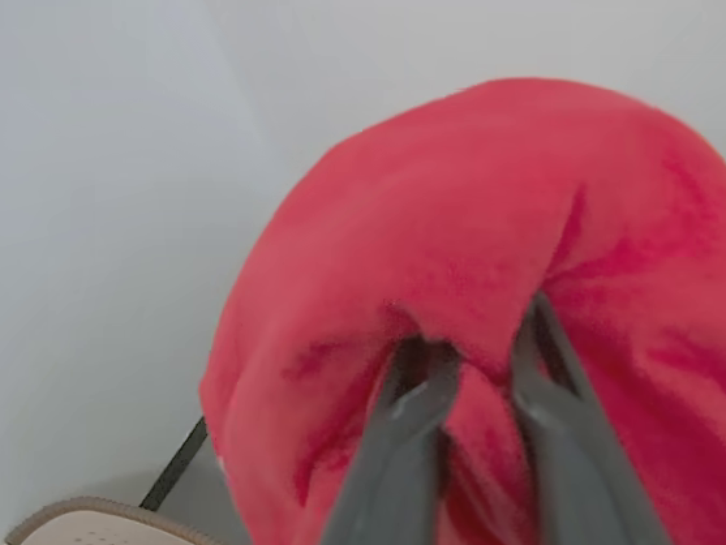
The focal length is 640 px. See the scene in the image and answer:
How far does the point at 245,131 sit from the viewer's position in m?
0.652

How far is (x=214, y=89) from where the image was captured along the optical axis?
0.606 m

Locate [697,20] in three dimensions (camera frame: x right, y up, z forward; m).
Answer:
(0.191, 0.145, 0.332)

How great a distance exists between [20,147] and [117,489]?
36.1 centimetres

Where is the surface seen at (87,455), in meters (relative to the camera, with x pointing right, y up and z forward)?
(-0.243, -0.164, 0.648)

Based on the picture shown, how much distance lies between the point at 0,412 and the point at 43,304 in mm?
89

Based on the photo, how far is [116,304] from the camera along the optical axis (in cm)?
61.5

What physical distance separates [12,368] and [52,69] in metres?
0.233

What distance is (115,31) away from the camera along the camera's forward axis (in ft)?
1.695

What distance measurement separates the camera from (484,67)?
45.5 centimetres

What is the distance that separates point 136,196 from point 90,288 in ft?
0.278

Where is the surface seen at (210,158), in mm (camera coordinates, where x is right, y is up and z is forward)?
(-141, 108, 633)

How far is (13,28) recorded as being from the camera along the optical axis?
18.29 inches

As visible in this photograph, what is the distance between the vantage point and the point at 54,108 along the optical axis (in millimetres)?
506

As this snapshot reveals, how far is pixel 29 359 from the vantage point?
565 millimetres

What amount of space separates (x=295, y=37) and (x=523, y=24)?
213mm

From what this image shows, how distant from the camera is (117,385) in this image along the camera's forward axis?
2.125 ft

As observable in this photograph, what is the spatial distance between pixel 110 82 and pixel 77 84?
25 mm
